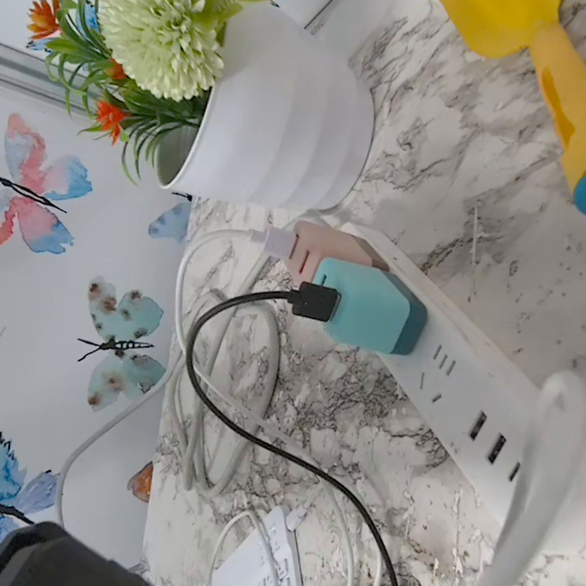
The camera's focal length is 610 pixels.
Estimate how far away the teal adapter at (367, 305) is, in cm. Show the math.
Real size ≈ 3.6 cm
Edges: (357, 346), (377, 269)
Size in pixels = √((377 - 357)² + (346 - 269)²) = 80 px
Depth = focal length × real size / size in pixels = 610 × 3.6 / 80 = 27.4 cm
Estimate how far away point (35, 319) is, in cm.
72.1
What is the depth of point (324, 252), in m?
0.31
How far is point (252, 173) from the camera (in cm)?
38.4
